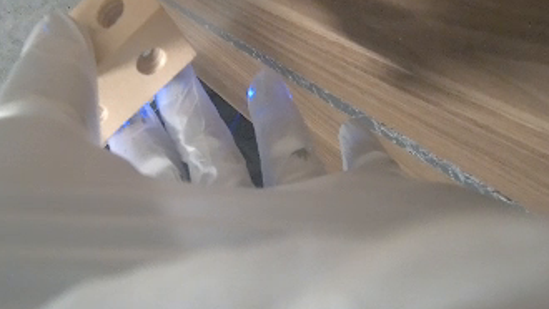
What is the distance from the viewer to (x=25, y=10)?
65.3 centimetres

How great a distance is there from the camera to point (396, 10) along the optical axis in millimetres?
179

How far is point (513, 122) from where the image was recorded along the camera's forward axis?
17.7 cm

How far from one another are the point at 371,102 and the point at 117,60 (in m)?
0.18

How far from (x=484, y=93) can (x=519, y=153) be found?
0.03m

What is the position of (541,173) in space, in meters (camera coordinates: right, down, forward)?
(0.119, 0.008, 0.187)

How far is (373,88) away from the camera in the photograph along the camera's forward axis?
248 mm

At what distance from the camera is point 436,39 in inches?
6.84

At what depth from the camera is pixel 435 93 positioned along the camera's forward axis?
20.4 centimetres

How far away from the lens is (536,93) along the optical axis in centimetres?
15.6

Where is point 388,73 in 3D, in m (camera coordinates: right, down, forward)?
(0.063, -0.042, 0.223)

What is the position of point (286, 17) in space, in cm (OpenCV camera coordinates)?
(0.7, -9.0, 26.9)

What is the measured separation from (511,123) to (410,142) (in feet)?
0.28

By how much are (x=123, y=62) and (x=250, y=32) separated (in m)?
0.23

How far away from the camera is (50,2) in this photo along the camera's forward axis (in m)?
0.67

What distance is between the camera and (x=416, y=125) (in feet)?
0.79

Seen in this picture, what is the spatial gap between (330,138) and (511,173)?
196 mm
